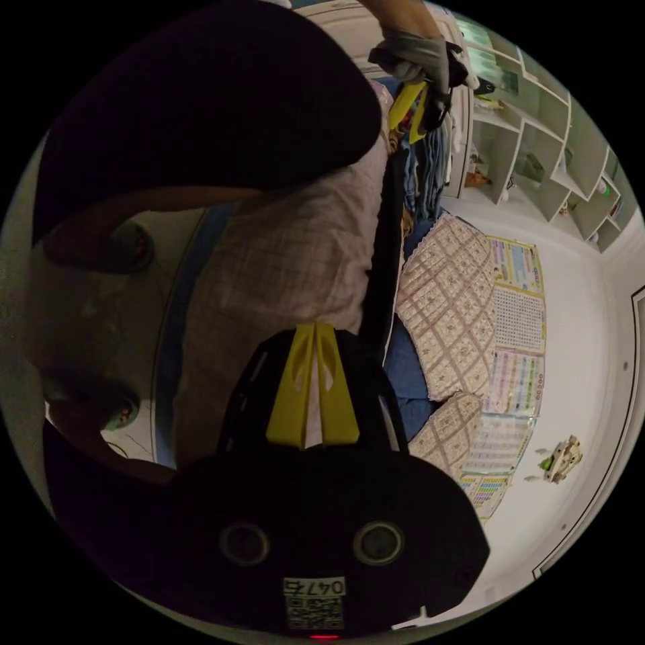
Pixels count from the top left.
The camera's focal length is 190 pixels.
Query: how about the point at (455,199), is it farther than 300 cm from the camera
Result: no
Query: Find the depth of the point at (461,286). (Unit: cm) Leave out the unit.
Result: 102.2
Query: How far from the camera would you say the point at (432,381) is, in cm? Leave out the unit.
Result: 98.7
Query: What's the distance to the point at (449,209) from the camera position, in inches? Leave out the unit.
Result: 55.1
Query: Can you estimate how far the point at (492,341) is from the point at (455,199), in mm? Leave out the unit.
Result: 1474
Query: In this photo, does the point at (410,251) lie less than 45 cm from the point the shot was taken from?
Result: no
